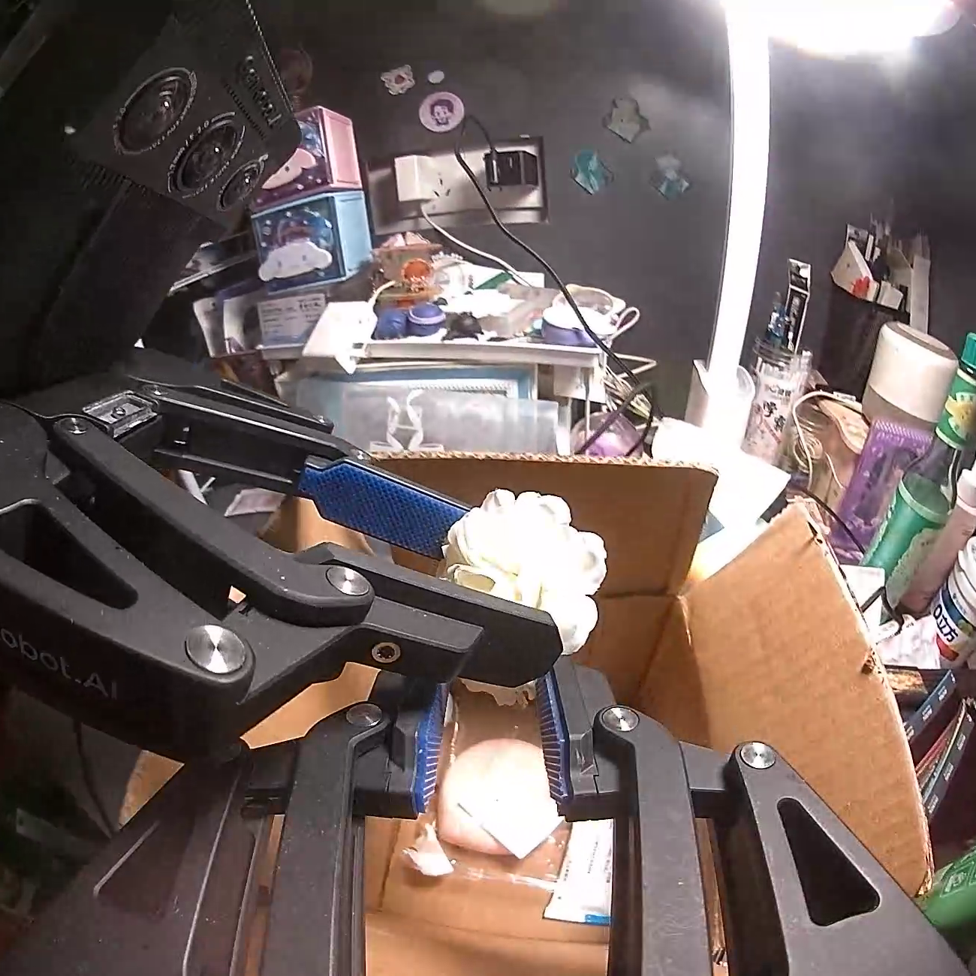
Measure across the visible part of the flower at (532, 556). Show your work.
Actual size ≈ 3.6 cm
Endpoints: (465, 515), (592, 594)
Apparent size = √((592 - 465)² + (594 - 515)²) = 150 px
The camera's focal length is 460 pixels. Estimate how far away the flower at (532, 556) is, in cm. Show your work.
Distance from the camera = focal length × actual size / apparent size = 460 × 3.6 / 150 = 11.0 cm
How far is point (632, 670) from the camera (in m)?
0.234
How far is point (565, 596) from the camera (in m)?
0.103
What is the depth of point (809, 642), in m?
0.122
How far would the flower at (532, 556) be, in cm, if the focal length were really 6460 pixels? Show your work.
Distance from the camera = focal length × actual size / apparent size = 6460 × 3.6 / 150 = 155.0 cm
